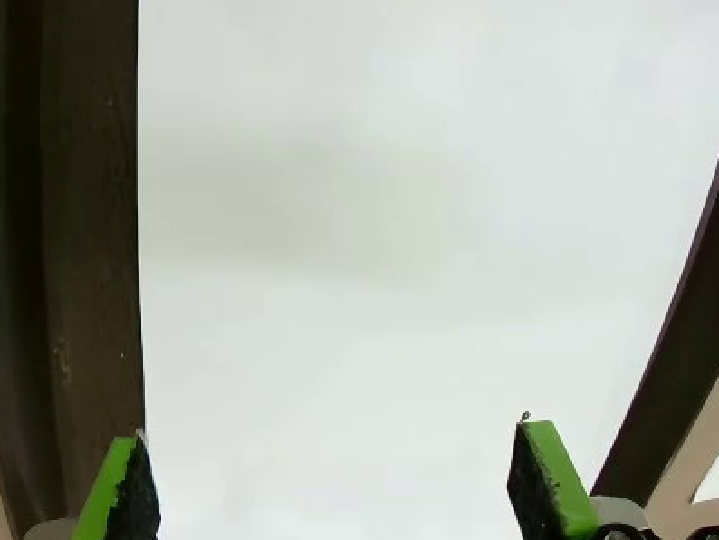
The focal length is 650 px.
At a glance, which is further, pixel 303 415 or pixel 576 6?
pixel 303 415

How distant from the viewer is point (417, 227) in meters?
0.214

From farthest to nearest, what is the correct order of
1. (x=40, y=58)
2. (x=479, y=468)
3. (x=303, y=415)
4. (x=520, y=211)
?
(x=479, y=468), (x=303, y=415), (x=520, y=211), (x=40, y=58)

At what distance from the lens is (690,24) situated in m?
0.200

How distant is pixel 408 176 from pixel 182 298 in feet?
0.271

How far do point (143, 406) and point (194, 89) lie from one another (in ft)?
0.380

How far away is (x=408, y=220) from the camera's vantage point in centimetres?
21.2

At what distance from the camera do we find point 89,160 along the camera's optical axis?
177mm

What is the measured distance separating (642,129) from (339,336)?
0.131 meters

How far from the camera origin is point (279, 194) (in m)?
0.197

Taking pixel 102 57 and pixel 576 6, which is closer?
pixel 102 57

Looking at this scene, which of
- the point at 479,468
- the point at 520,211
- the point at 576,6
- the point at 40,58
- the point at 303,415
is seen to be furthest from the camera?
the point at 479,468

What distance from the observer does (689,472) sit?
0.344 meters

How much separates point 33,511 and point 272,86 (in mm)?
186

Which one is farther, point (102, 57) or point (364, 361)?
point (364, 361)

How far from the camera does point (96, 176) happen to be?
0.180 m

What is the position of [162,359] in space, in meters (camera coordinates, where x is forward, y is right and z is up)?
(0.215, -0.067, -0.031)

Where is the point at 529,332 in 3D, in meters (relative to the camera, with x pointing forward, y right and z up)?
(0.249, 0.067, -0.024)

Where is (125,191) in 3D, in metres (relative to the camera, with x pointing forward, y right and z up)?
(0.184, -0.069, 0.023)

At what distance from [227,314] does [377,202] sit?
6.2 cm

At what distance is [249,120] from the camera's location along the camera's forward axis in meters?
0.183

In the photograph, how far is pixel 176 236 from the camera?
195 mm

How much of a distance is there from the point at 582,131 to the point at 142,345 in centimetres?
16.6
